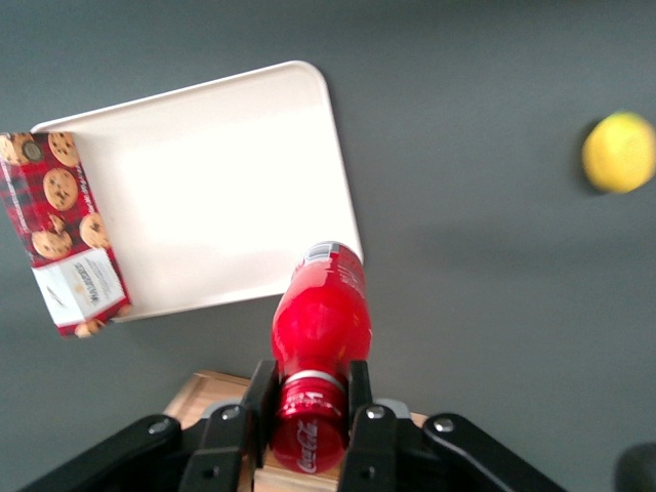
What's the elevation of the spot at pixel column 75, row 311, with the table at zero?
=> It's 3.1 inches up.
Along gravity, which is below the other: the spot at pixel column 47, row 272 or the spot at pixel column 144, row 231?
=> The spot at pixel column 144, row 231 is lower.
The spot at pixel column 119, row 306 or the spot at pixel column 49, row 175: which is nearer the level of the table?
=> It's the spot at pixel column 119, row 306.
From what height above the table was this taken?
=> The camera is at 18.7 inches.
